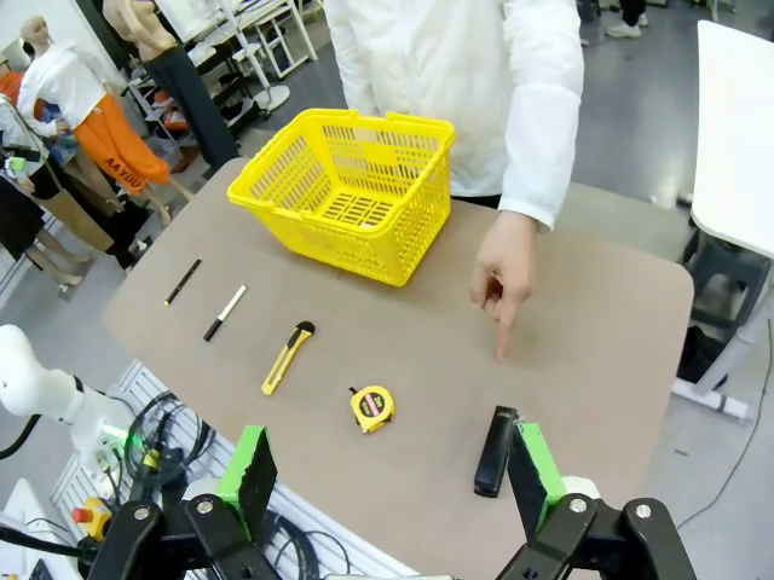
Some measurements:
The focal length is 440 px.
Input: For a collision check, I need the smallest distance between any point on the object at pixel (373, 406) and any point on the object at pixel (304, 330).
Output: 13 centimeters
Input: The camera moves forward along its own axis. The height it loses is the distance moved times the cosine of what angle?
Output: 38°
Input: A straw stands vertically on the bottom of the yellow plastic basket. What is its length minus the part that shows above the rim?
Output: 18 centimeters
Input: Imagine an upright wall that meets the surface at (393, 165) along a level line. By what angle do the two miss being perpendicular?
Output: 84°
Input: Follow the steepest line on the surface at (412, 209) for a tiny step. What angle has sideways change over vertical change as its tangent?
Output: 15°
